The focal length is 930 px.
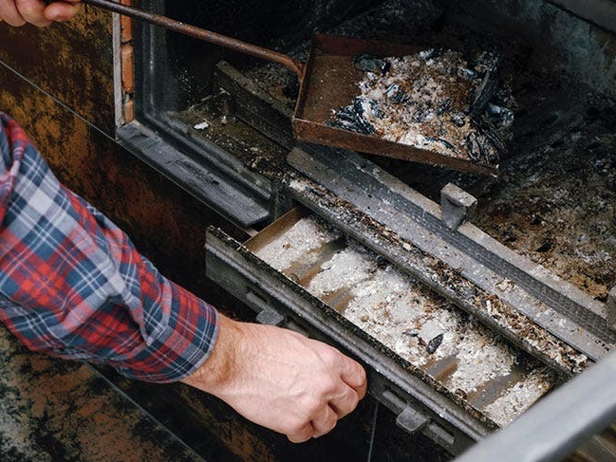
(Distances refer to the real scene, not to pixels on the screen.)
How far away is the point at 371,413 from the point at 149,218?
0.98 meters

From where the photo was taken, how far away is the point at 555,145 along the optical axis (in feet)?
8.72

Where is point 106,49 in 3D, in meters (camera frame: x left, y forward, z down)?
(0.54, 2.50, -0.49)

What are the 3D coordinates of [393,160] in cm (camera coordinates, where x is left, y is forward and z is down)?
(-23, 250, -19)

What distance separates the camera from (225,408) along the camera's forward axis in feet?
9.64

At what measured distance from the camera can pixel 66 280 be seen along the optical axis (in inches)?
62.7

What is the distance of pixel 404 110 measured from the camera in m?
2.32

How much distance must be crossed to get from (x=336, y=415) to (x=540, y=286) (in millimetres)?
516

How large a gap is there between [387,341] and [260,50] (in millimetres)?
736

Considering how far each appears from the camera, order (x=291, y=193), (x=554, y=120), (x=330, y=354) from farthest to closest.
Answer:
(x=554, y=120), (x=291, y=193), (x=330, y=354)

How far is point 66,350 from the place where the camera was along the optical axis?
1716mm

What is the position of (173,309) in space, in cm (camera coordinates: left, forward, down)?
(25, 175, 15)

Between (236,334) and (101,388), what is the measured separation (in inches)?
64.7

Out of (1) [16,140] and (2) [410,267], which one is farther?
(2) [410,267]

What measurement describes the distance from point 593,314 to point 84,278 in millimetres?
1033

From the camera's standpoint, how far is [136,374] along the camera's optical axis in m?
1.85

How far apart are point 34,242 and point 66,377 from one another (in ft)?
6.30

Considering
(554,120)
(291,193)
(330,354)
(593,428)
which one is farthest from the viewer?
(554,120)

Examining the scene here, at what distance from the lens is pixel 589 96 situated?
2867 mm

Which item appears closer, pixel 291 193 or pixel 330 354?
pixel 330 354

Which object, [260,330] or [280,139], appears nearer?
[260,330]

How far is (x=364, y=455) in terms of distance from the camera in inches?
96.9

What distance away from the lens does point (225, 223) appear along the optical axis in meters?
2.48
